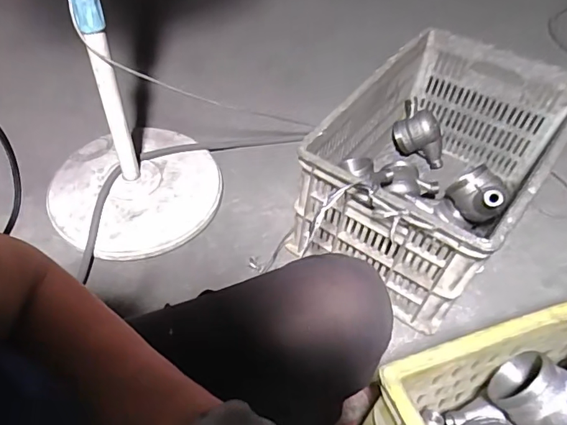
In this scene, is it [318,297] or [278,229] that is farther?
[278,229]

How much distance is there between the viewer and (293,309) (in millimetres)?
398

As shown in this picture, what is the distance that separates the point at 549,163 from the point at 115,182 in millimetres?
766

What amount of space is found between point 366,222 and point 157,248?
409 millimetres

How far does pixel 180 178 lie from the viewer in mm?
1033

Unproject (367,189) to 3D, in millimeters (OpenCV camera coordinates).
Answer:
(116, -32, 728)

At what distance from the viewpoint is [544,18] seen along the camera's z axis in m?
1.489

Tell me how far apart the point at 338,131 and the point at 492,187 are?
25.9 cm

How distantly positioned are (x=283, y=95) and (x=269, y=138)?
45.9 centimetres

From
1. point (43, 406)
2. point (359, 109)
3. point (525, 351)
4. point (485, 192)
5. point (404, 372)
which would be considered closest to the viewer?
point (43, 406)

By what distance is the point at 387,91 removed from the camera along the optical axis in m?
0.971

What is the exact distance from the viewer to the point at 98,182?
986 mm

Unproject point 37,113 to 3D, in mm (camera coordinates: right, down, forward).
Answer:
(-693, -281, 1265)

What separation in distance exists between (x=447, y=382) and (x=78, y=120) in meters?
1.092

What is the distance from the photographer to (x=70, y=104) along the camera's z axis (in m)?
1.233

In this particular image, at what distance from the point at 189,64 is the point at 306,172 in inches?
34.37

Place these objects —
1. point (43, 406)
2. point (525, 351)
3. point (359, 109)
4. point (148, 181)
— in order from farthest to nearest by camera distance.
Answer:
1. point (148, 181)
2. point (359, 109)
3. point (525, 351)
4. point (43, 406)

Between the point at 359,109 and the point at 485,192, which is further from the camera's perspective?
the point at 359,109

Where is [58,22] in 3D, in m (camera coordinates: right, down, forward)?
(-0.531, -0.448, 1.073)

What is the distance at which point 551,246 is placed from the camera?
1033mm

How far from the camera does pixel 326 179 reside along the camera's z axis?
2.565 ft

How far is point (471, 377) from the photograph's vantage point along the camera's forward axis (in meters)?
0.636

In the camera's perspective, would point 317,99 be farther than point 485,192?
Yes
